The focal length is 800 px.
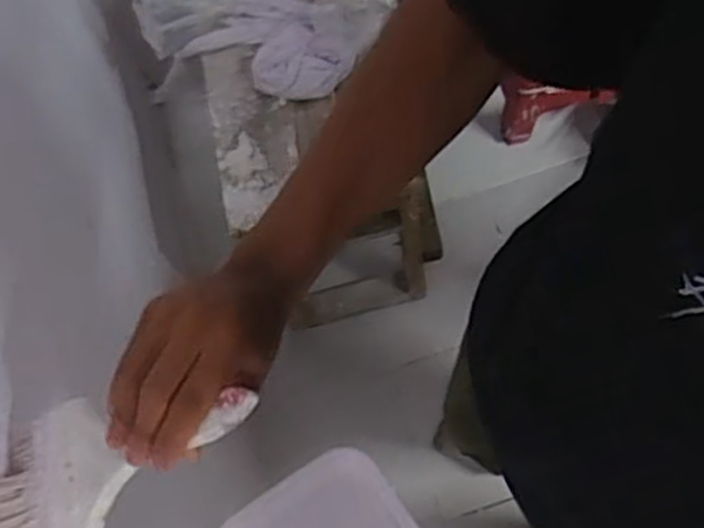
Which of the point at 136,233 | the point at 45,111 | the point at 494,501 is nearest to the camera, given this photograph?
the point at 45,111

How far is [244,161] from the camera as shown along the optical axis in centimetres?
113.0

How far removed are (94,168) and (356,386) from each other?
629 mm

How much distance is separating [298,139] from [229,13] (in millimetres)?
234

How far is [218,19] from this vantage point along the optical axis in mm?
1193

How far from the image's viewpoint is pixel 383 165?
0.520m

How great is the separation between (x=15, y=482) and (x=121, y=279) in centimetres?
63.4

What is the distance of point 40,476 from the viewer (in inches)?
19.62

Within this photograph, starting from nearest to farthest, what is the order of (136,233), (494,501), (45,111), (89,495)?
(89,495)
(45,111)
(136,233)
(494,501)

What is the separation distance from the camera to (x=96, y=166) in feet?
3.490

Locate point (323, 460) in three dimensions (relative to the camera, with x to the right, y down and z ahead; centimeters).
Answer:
(-1.8, 12.5, 50.5)

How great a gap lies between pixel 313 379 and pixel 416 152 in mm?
986

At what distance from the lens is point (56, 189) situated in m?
1.035

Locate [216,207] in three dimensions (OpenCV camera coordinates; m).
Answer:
(-0.257, -0.106, 1.519)

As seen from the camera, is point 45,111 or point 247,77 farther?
point 247,77

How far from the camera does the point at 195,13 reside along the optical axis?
1189 millimetres

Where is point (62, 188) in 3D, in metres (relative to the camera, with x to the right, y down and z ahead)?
(-0.374, -0.097, 1.041)

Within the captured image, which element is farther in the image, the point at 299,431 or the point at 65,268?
the point at 299,431

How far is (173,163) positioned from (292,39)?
0.369m

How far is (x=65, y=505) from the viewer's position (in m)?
0.479

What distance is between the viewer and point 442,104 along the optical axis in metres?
0.513

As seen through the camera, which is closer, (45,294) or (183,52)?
(45,294)

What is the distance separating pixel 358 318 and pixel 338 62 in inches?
21.13
